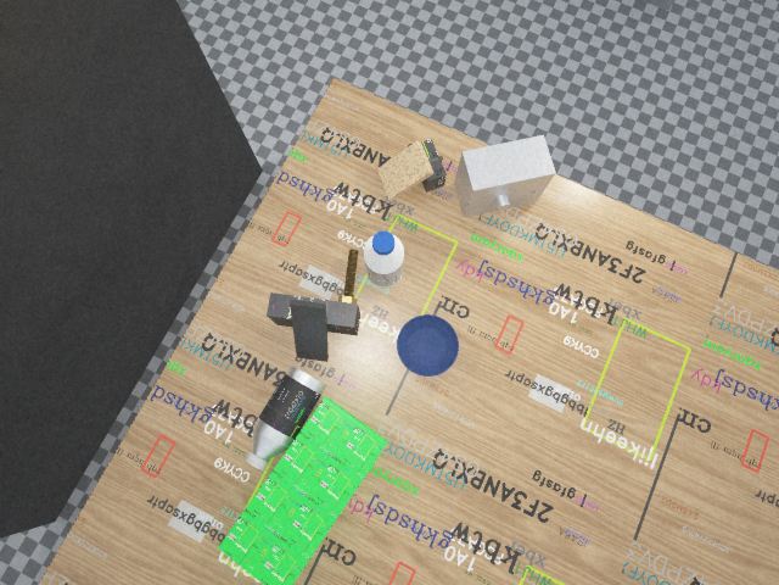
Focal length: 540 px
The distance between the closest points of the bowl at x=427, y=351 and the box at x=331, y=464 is 4 in.
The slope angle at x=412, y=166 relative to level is 37°.
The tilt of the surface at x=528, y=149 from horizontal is 0°.
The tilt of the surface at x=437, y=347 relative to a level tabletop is 0°.
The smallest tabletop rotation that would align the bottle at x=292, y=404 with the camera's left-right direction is 60°.
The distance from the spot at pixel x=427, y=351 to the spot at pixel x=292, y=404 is 8 in.
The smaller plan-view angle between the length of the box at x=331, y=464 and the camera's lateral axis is 55°.
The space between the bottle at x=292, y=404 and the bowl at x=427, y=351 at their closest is 4 in.
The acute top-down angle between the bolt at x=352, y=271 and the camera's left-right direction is 84°.
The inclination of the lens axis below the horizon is 76°.
